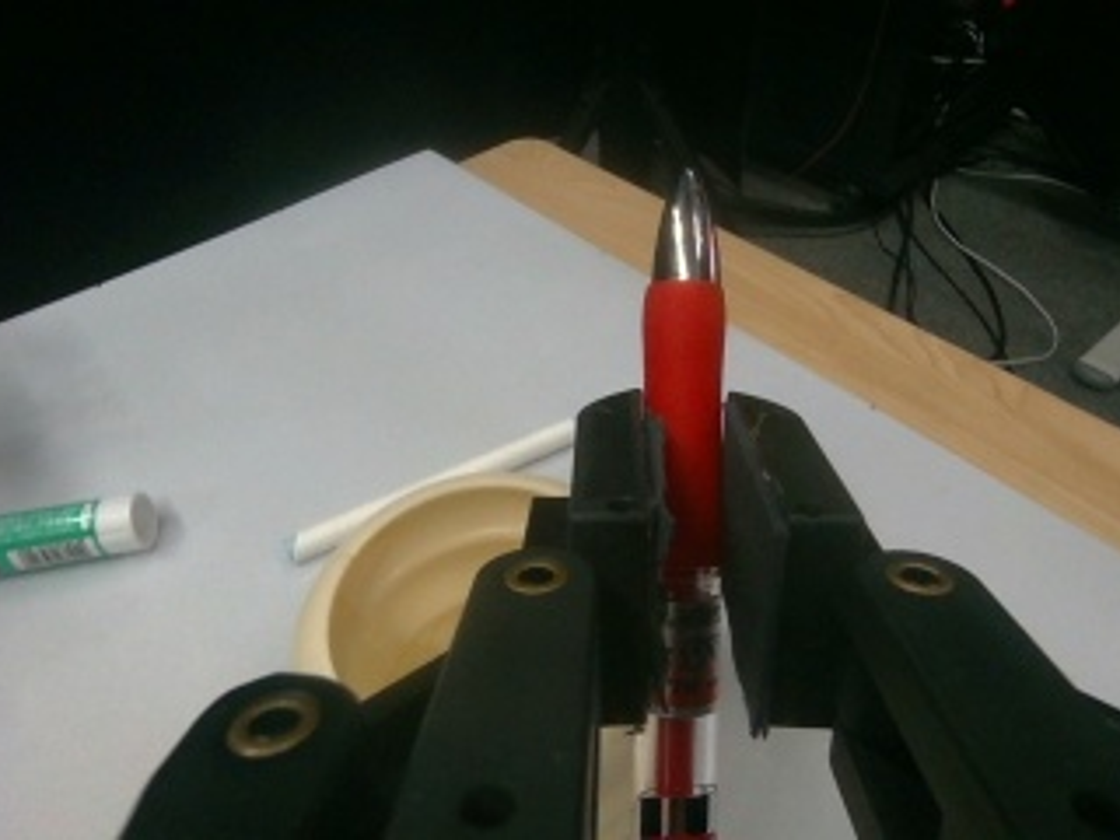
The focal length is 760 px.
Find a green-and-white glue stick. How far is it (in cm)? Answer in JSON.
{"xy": [19, 533], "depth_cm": 30.9}
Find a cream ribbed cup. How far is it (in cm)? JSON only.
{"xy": [411, 579], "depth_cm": 24.1}
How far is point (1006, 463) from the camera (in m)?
0.381
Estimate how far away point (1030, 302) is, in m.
1.459
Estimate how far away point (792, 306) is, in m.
0.474
